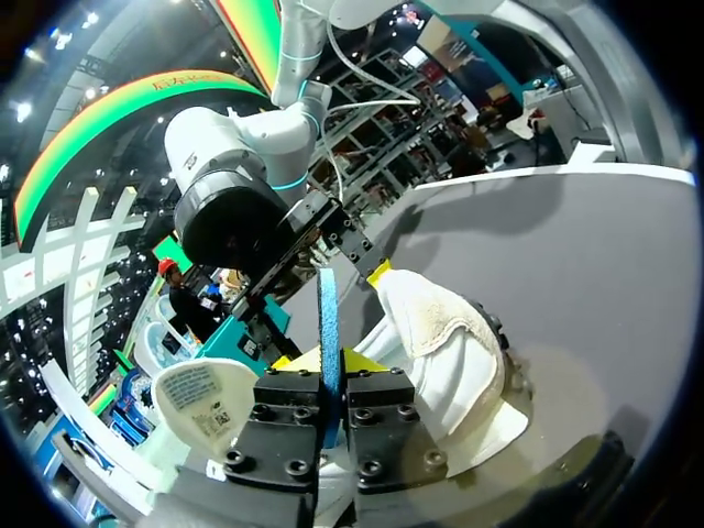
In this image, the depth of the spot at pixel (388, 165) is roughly 2209 mm.
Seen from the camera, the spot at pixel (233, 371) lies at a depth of 119 mm.
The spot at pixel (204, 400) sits 103 mm from the camera.
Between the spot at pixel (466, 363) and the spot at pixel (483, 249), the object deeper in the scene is the spot at pixel (483, 249).
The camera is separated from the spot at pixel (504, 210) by 270 mm.
